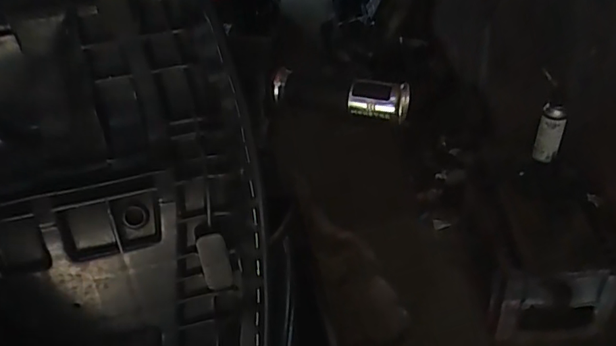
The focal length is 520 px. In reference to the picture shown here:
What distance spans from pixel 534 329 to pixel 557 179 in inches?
15.80

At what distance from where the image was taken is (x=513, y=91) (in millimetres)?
1719

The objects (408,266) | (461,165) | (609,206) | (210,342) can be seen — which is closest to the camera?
(210,342)

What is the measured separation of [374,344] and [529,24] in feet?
3.259

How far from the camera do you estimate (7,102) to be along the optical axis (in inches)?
15.15

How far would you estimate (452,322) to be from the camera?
1380 mm

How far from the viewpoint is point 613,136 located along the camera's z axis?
3.934 feet

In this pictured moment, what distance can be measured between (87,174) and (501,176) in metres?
1.096

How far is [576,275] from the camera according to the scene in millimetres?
1117

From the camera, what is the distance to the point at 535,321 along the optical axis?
1353 millimetres

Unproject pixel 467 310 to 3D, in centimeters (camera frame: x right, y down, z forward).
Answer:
(42.2, 36.2, 137.3)

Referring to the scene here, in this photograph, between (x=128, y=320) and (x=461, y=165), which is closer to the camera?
(x=128, y=320)

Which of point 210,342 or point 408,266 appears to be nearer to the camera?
point 210,342

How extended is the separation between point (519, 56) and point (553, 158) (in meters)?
0.431

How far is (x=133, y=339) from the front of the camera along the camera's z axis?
427 mm

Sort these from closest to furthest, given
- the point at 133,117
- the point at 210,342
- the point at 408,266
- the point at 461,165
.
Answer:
the point at 133,117, the point at 210,342, the point at 408,266, the point at 461,165

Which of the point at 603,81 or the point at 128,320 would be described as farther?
the point at 603,81

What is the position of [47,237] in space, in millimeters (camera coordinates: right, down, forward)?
(-192, 47, 384)

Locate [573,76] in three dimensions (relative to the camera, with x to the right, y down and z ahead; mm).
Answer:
(661, -240, 1294)

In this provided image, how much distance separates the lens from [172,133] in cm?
40.8

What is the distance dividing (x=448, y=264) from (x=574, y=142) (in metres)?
0.457

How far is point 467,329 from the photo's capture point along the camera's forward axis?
4.438 ft

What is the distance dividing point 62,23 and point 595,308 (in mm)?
1257
